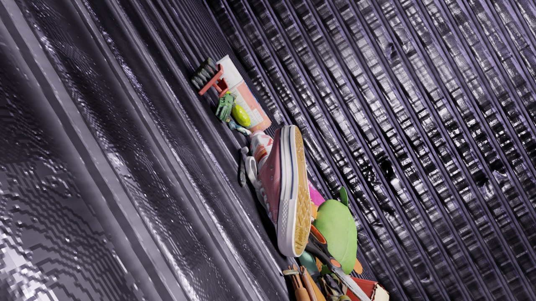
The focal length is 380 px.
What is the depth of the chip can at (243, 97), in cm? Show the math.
Edge pixels: (218, 60), (263, 130)
True span across the view: about 21.9 cm
Span in pixels = sqrt((263 - 218)^2 + (130 - 60)^2) = 83 px
Distance = focal length * true span / span in pixels = 380 * 21.9 / 83 = 100.3 cm
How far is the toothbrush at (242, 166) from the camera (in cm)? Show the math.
Edge pixels: (243, 147), (242, 187)
True span across the view: about 7.2 cm
Span in pixels = sqrt((243 - 242)^2 + (187 - 147)^2) = 40 px
Distance = focal length * true span / span in pixels = 380 * 7.2 / 40 = 68.4 cm
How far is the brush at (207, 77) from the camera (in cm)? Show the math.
Edge pixels: (208, 57), (221, 97)
True span across the view: about 8.6 cm
Span in pixels = sqrt((221 - 208)^2 + (97 - 57)^2) = 42 px
Distance = focal length * true span / span in pixels = 380 * 8.6 / 42 = 77.8 cm
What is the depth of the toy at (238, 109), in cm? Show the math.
Edge pixels: (226, 92), (248, 127)
True span across the view: about 10.3 cm
Span in pixels = sqrt((248 - 226)^2 + (127 - 92)^2) = 41 px
Distance = focal length * true span / span in pixels = 380 * 10.3 / 41 = 95.5 cm
